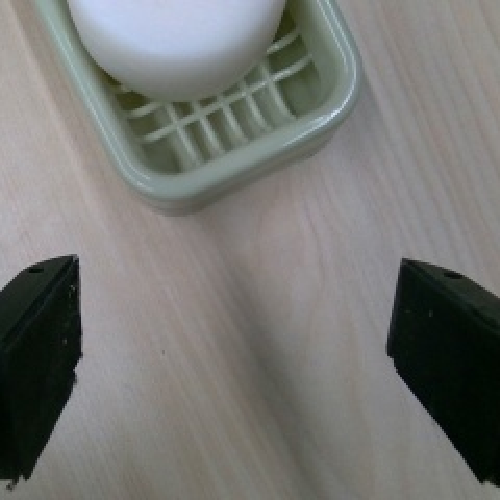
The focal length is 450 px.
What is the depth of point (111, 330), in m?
0.174
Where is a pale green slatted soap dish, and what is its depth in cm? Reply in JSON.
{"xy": [192, 148], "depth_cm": 15.5}
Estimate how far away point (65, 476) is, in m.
0.175
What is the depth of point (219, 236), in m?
0.173
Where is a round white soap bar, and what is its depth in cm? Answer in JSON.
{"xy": [178, 46], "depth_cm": 12.0}
